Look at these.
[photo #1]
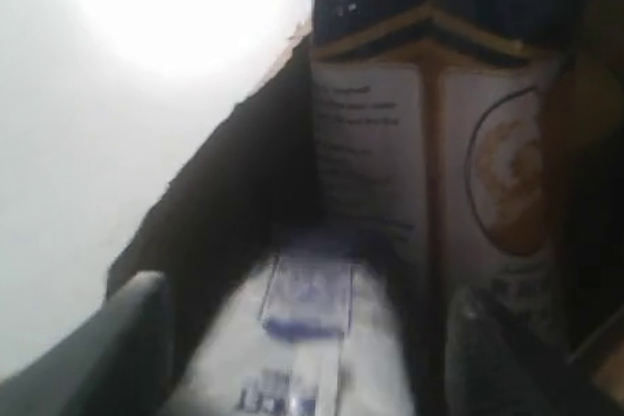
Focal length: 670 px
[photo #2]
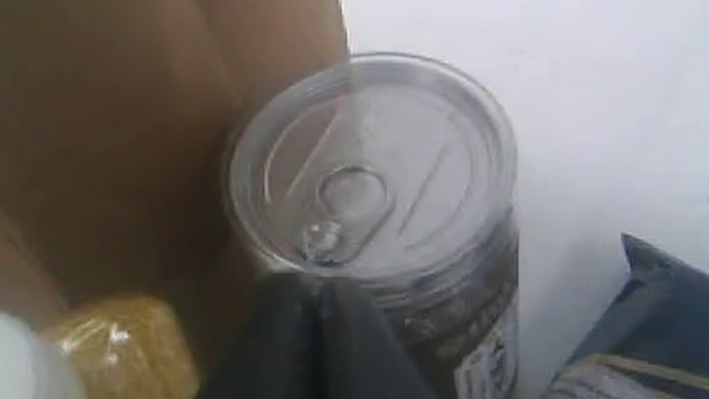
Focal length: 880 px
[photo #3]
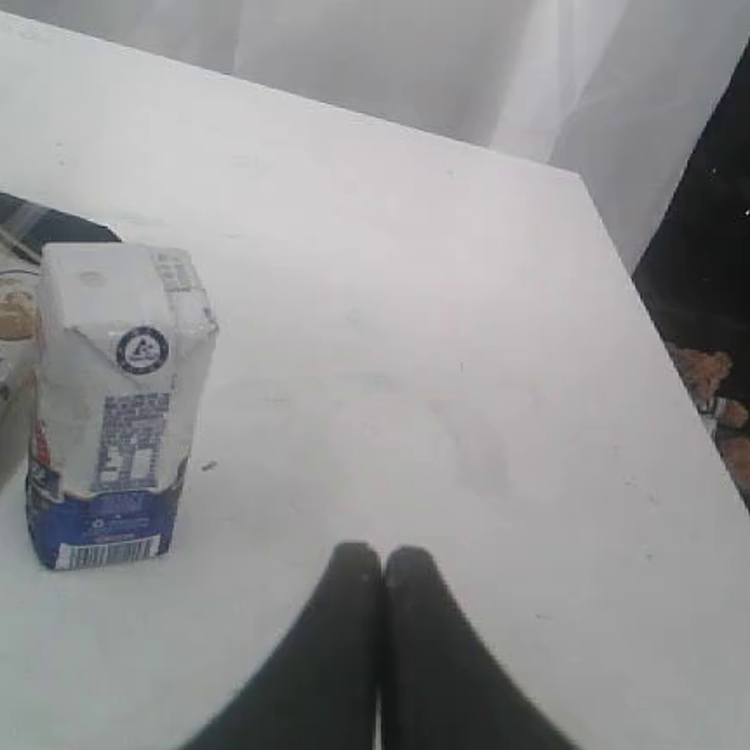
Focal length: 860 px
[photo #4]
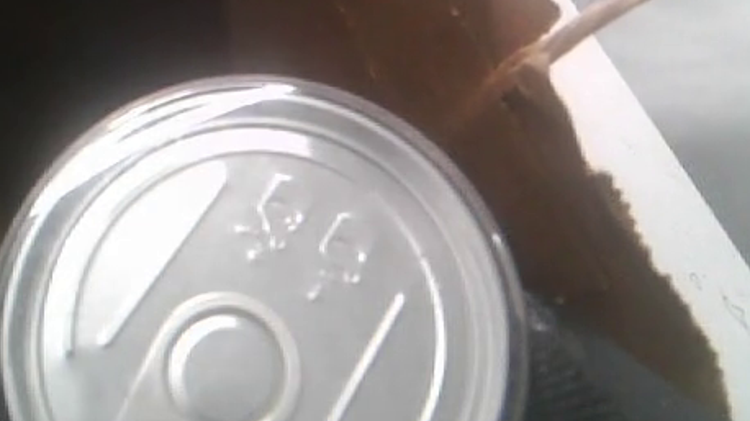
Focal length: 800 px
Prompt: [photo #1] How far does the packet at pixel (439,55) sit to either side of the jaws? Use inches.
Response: Right: 1.2 inches

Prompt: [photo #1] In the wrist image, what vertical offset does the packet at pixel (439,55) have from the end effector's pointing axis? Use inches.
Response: Up: 1.4 inches

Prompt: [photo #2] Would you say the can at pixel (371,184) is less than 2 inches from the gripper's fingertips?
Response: No

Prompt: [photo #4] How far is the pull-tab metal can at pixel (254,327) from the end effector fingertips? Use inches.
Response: Approx. 1.3 inches

